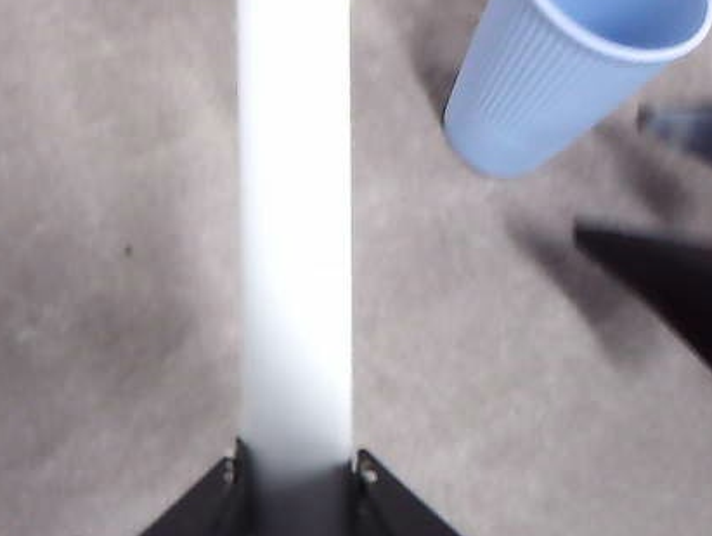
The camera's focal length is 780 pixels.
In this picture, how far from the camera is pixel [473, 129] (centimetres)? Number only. 37.2
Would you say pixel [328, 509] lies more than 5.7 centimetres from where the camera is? yes
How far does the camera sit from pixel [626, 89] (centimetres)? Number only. 32.2
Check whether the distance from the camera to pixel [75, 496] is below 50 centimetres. yes
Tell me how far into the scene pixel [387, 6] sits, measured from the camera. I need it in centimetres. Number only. 43.1
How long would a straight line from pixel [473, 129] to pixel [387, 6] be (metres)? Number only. 0.103
